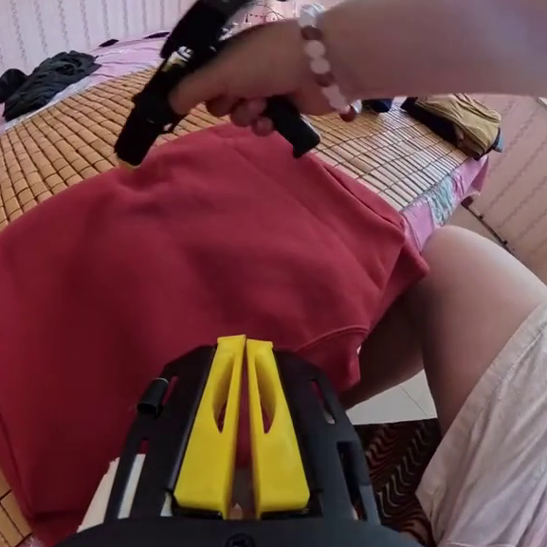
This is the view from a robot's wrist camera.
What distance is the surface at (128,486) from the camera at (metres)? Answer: 0.047 m
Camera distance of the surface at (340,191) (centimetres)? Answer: 27.4 cm
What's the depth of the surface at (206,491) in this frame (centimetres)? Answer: 4.9 cm
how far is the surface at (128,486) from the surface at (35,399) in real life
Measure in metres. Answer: 0.145 m
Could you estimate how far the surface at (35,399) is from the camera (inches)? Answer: 4.7 in
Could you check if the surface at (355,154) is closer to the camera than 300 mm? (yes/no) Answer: no
